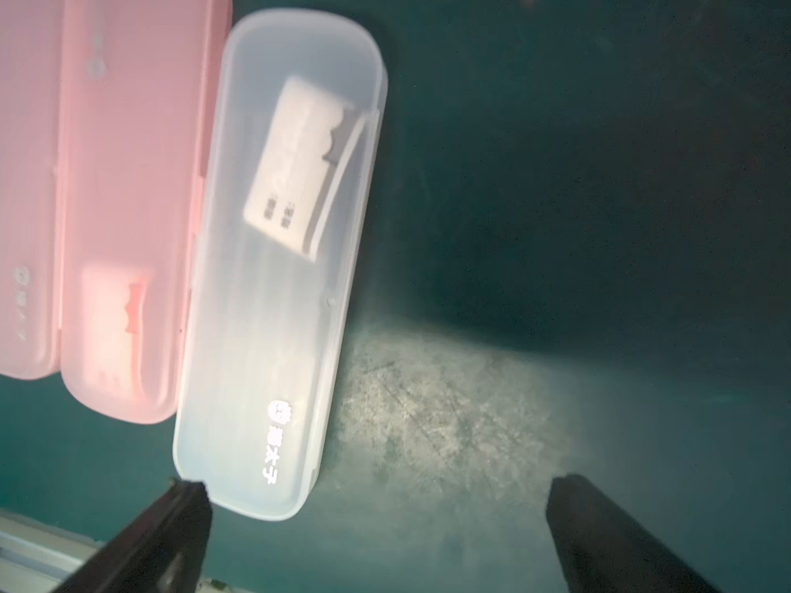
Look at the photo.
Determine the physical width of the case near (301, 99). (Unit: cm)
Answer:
approx. 8cm
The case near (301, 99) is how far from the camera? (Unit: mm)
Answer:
approx. 174mm
